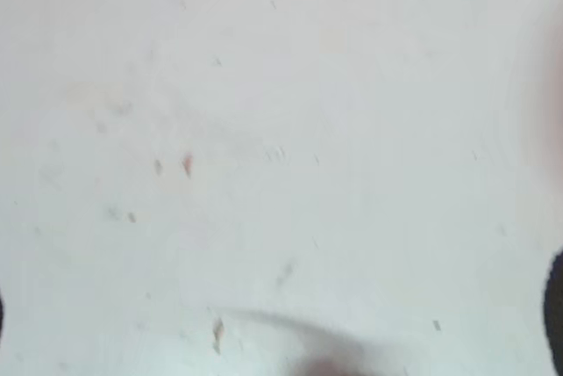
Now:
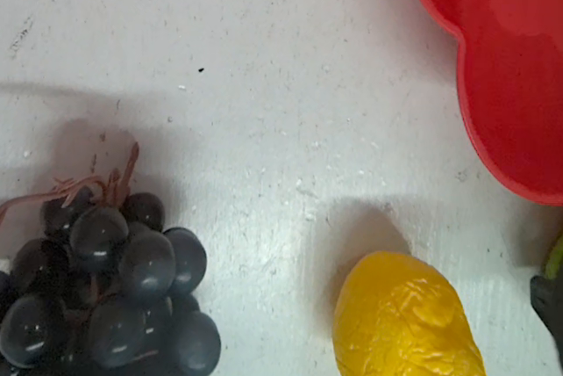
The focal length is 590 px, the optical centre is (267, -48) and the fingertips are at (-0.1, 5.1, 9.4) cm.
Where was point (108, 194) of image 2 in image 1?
out of view
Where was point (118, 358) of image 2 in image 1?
out of view
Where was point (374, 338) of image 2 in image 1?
out of view
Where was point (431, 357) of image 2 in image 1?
out of view
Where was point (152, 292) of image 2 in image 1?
out of view
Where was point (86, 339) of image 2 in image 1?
out of view
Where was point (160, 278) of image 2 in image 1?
out of view
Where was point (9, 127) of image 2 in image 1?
[267, 357]
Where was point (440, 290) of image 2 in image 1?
out of view
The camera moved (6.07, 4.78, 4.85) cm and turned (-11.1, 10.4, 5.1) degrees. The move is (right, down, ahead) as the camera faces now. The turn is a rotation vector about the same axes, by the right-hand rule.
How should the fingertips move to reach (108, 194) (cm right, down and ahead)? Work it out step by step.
In image 1: out of view, so can't triangulate
Estimated depth ≈ 20.5 cm
Right of the camera ≈ -5.5 cm
Down from the camera ≈ 7.9 cm
Offset = (right, down, depth) - fingertips = (-5.5, 7.9, 20.5) - (-0.1, 5.1, 9.4) = (-5.4, 2.8, 11.1) cm
Between the fingers? no
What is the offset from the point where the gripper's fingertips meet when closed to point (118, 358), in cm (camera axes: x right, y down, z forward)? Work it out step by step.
In image 1: out of view, so can't triangulate
Estimated depth ≈ 17.1 cm
Right of the camera ≈ -4.3 cm
Down from the camera ≈ 11.0 cm
Offset = (right, down, depth) - fingertips = (-4.3, 11.0, 17.1) - (-0.1, 5.1, 9.4) = (-4.2, 5.9, 7.7) cm
Between the fingers? no
